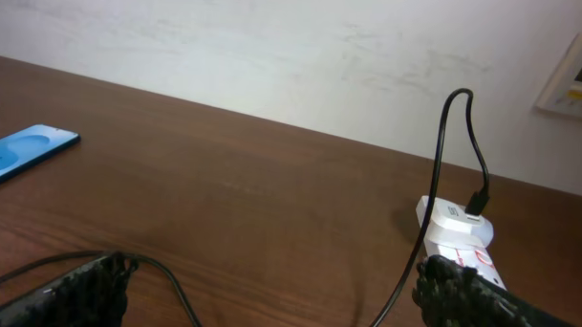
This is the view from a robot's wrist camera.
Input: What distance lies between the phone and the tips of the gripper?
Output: 445 mm
